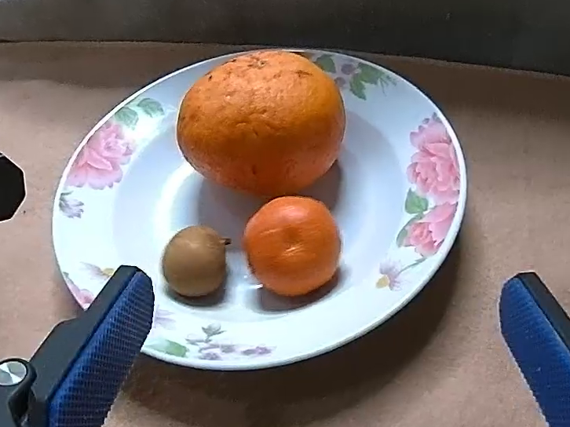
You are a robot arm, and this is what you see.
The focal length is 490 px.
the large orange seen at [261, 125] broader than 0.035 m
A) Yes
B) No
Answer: A
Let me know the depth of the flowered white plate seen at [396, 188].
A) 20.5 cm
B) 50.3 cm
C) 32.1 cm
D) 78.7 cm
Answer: A
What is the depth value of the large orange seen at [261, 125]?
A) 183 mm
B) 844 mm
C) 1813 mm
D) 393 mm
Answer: A
